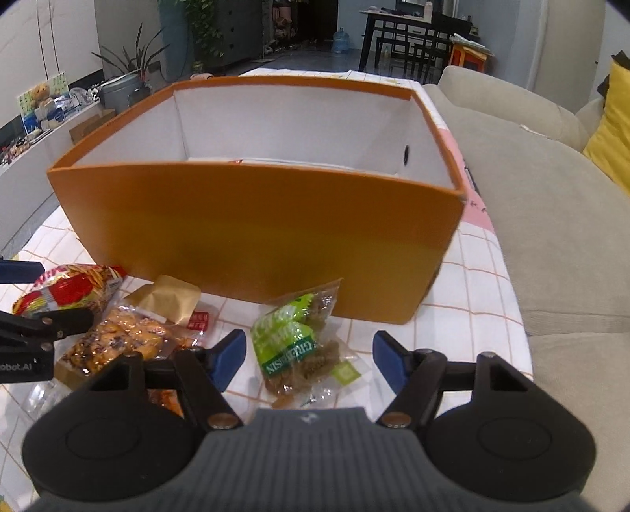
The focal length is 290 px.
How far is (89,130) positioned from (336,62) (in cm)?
313.5

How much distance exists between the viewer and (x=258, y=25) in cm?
284.5

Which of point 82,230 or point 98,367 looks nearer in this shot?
point 98,367

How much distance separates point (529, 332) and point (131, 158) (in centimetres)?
44.2

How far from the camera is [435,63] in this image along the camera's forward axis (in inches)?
115.96

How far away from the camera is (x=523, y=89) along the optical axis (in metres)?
0.714

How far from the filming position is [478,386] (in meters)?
0.066

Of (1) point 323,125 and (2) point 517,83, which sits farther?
(2) point 517,83

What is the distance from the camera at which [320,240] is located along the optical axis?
16.0cm

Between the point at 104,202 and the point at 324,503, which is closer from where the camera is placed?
the point at 324,503

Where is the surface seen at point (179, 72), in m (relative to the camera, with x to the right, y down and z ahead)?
(-1.305, -1.926, 2.227)

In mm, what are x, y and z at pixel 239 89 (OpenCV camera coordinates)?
(-83, -206, 291)

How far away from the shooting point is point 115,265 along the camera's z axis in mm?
225

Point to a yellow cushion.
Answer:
(610, 133)

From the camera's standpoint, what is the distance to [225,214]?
157 mm

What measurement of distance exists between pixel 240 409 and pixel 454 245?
0.784 feet

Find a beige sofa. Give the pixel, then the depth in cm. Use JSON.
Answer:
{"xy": [543, 220], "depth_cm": 32.3}

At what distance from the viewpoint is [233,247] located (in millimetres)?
176

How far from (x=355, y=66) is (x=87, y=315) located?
3.801 m
